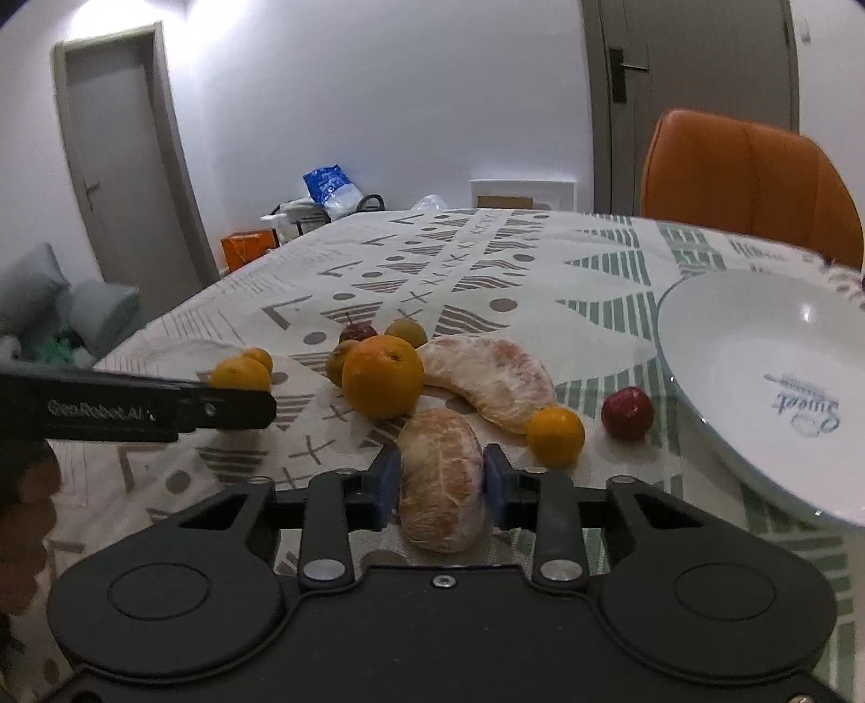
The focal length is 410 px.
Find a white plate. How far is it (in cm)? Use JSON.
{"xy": [764, 355], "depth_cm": 19.3}
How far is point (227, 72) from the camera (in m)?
1.734
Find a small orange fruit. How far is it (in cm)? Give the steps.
Location: (383, 372)
Endpoints: (383, 335), (383, 419)
Size in the image = 419 - 335 = 84 px
Real size: about 4.2 cm
Distance = focal length * real size / size in the image = 410 * 4.2 / 84 = 20.5 cm
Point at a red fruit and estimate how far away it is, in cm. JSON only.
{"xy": [629, 411], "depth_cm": 16.3}
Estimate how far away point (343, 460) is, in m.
0.184
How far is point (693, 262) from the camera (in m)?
0.305
